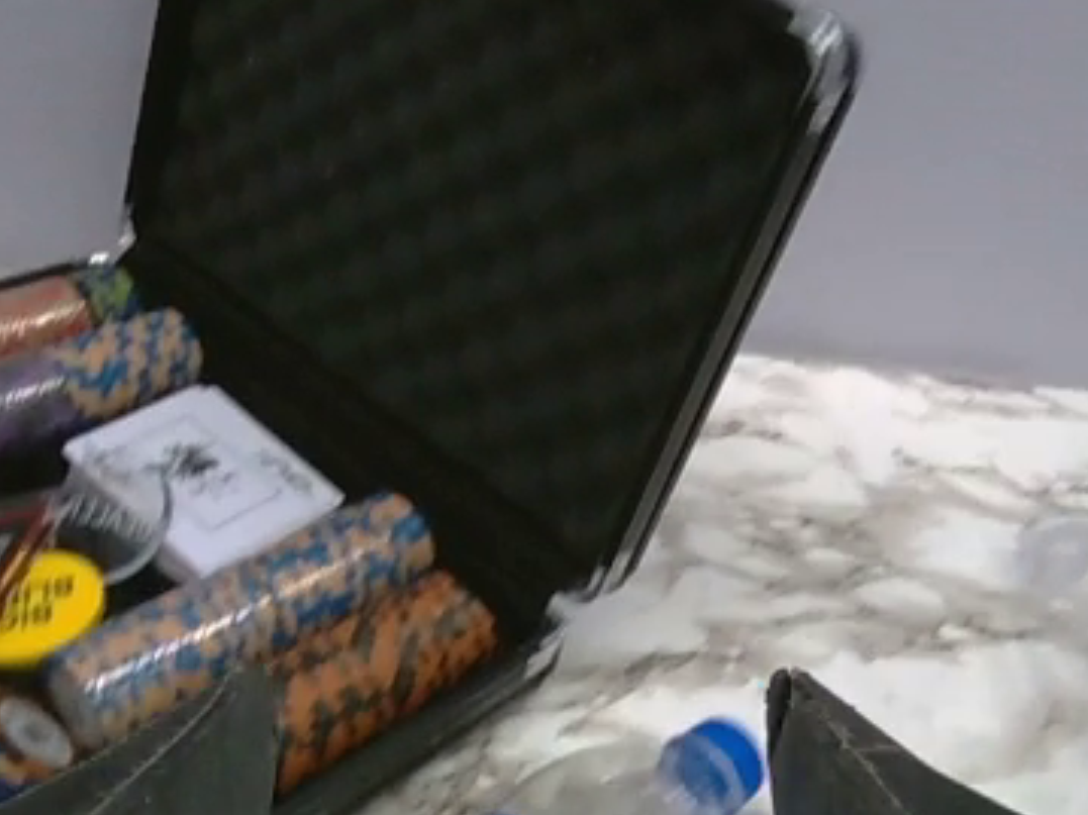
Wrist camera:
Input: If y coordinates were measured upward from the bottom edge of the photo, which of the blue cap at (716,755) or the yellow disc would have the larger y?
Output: The yellow disc
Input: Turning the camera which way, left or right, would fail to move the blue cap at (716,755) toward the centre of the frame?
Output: Left
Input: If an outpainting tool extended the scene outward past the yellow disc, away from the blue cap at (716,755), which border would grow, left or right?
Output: Left
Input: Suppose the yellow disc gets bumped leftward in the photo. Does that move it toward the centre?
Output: No
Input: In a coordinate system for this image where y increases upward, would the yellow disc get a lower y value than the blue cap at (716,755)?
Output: No
